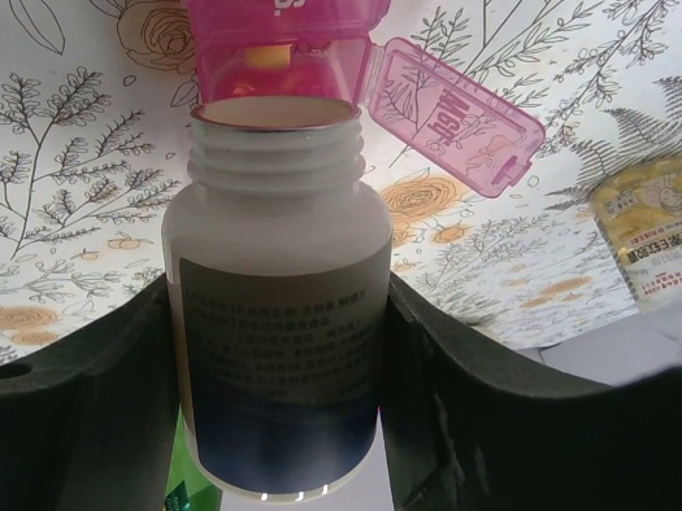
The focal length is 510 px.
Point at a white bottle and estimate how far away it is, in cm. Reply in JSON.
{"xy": [278, 239], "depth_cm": 9.1}
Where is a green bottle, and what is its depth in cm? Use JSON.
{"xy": [189, 493], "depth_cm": 30.9}
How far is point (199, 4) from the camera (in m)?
0.093
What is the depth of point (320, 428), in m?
0.107
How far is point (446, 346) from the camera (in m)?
0.085
